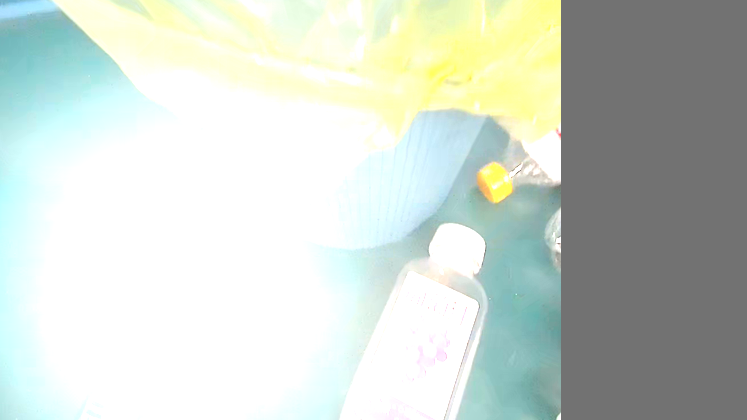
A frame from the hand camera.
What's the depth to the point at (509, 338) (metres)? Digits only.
0.268
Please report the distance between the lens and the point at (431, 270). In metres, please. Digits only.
0.260
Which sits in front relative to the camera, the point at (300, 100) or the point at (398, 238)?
point at (300, 100)
